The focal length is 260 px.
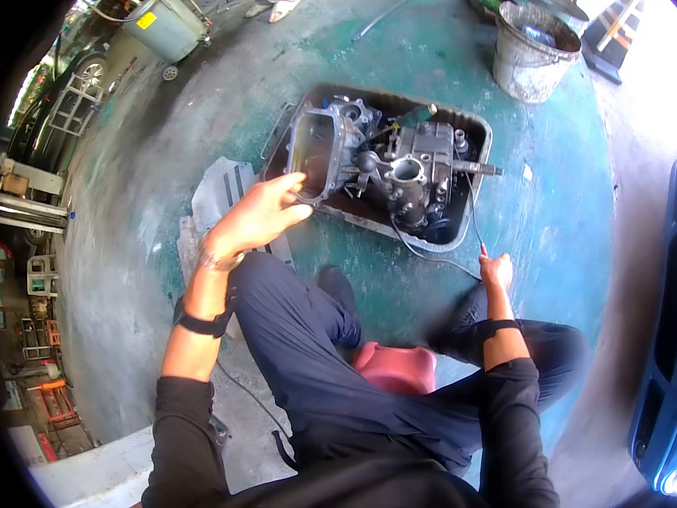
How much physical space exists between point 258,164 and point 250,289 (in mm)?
703

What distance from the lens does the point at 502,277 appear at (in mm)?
446

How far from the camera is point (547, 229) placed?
61.6 cm

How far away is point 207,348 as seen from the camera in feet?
0.941

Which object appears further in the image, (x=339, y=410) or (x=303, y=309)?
(x=303, y=309)

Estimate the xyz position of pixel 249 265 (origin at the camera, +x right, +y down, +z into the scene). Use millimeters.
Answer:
(-145, 17, 405)

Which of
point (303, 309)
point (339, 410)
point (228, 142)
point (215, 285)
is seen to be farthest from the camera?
point (228, 142)

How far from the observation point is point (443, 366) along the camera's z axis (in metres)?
0.687

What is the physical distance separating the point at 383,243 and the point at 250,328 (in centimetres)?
48.9

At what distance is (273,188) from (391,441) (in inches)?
16.36

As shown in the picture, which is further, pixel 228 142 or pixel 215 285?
pixel 228 142

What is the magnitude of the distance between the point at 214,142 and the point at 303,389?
1063mm

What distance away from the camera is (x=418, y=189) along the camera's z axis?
556 mm

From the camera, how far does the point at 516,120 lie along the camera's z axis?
0.655m

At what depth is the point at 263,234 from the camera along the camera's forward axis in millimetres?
296

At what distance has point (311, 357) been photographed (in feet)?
1.316

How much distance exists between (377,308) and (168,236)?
977 millimetres

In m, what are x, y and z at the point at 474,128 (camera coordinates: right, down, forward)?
(0.386, -0.373, 0.621)

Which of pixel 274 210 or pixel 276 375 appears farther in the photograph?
pixel 276 375

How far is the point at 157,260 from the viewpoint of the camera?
1.034 metres

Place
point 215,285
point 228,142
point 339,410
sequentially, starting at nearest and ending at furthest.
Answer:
point 215,285 → point 339,410 → point 228,142

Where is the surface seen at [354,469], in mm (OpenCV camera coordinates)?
(11, 269, 244)

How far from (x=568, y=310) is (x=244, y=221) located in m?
0.903
